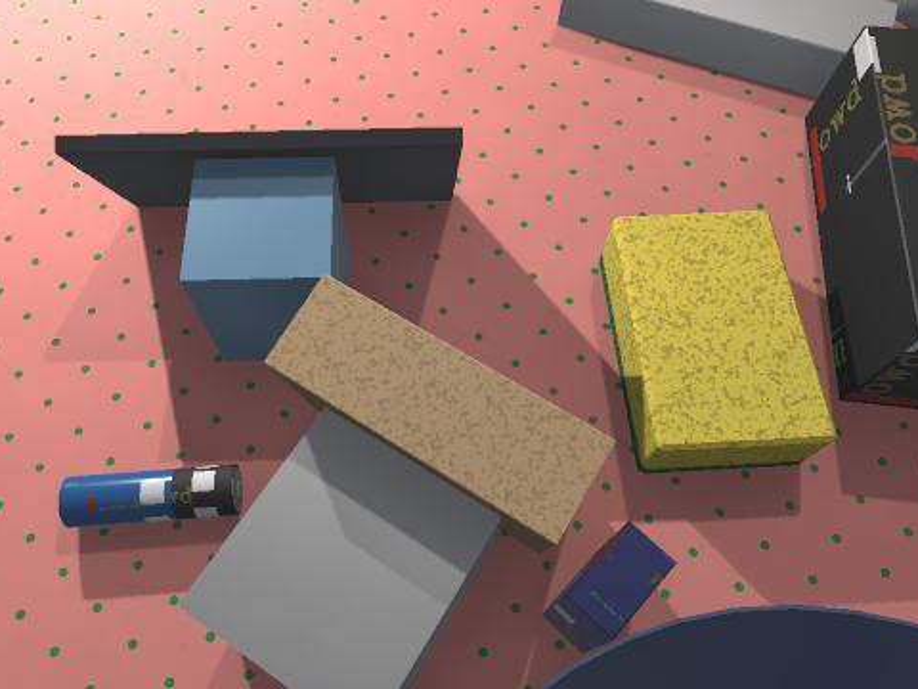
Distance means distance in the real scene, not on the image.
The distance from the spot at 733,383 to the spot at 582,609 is 119 mm.
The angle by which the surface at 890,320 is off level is 90°.
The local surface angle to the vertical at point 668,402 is 90°.
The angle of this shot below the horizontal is 64°.
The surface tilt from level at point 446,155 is 68°.
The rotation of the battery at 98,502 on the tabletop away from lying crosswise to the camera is 6°.
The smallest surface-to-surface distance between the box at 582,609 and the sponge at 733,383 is 40 mm.
